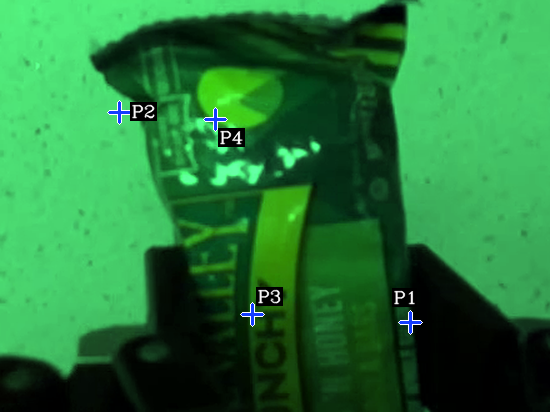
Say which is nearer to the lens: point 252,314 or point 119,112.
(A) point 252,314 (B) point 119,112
A

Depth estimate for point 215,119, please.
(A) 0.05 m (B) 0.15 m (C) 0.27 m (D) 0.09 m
B

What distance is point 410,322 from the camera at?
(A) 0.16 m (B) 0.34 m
A

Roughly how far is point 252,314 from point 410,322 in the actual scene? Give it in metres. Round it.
0.03 m.

